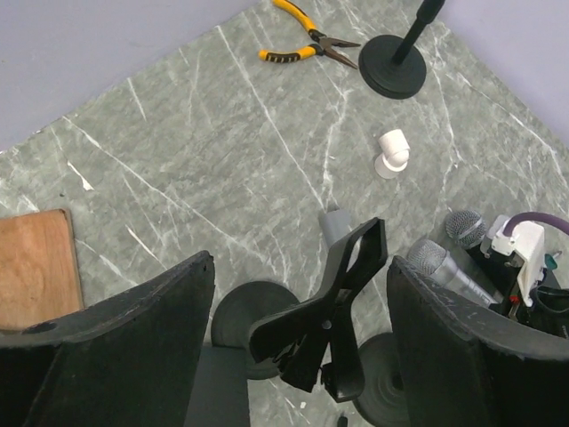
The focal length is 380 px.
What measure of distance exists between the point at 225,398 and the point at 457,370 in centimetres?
29.4

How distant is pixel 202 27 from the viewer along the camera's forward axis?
54.5 centimetres

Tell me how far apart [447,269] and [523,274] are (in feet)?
0.405

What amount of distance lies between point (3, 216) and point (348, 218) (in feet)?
1.290

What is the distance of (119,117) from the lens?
1.638 ft

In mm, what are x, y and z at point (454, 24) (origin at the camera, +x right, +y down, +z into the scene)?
(307, -341, 665)

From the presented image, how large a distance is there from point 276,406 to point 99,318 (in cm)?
39.7

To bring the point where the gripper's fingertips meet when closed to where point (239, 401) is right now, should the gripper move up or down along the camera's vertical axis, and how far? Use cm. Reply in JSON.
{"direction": "down", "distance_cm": 14.5}

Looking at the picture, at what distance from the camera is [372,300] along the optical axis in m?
0.483

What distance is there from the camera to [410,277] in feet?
0.368

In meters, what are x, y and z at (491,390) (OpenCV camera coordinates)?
(0.033, 0.028, 0.058)

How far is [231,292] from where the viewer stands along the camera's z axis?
44.9 cm

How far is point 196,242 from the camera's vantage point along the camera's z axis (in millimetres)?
470

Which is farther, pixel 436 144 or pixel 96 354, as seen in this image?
pixel 436 144

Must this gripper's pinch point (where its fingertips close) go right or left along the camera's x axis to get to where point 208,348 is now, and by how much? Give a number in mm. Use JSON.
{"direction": "left", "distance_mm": 85}

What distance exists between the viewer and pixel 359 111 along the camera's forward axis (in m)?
0.560

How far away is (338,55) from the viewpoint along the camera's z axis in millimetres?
575

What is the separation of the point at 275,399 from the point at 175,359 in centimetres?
36.4

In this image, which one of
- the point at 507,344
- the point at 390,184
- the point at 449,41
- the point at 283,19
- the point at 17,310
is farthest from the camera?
the point at 449,41

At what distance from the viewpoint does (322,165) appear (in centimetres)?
52.6

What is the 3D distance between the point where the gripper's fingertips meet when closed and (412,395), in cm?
6.3

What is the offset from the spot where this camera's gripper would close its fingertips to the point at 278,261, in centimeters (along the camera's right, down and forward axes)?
(-1.3, 4.1, 32.9)

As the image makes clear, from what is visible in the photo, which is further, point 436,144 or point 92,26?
point 436,144

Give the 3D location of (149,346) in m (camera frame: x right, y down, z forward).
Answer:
(-0.032, 0.031, 0.093)

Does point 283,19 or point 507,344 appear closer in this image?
point 507,344

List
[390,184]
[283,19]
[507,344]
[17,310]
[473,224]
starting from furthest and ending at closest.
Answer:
[283,19] > [390,184] > [473,224] > [17,310] > [507,344]

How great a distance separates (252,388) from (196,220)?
0.205m
